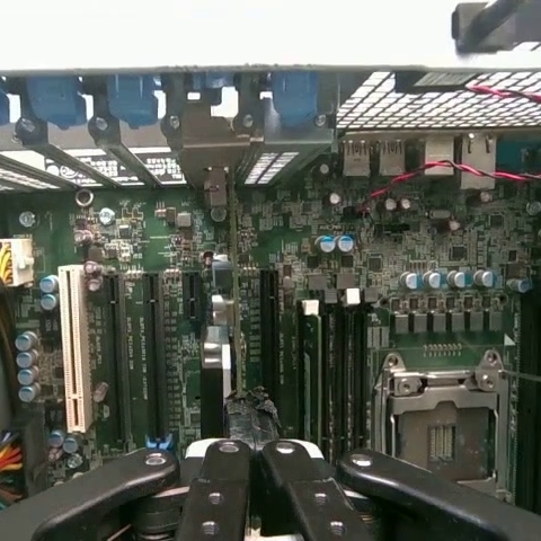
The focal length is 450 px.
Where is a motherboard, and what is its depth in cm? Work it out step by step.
Position in the image: (371, 312)
Edge pixels: (15, 310), (520, 329)
Apparent size = sqrt((520 - 15)^2 + (329 - 310)^2) = 505 px
True size ≈ 27.5 cm
Depth = focal length * true size / apparent size = 450 * 27.5 / 505 = 24.5 cm
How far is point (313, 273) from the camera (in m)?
0.237
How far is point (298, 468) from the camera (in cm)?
10.0
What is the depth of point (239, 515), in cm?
7.9
